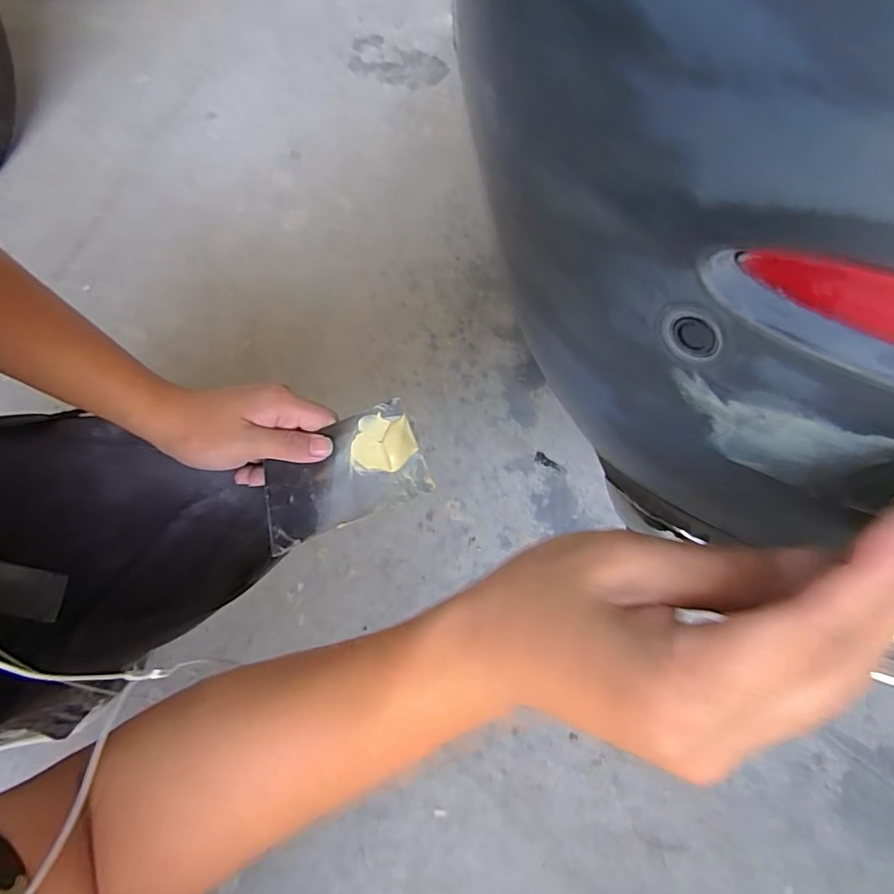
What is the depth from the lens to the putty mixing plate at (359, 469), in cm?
40.3
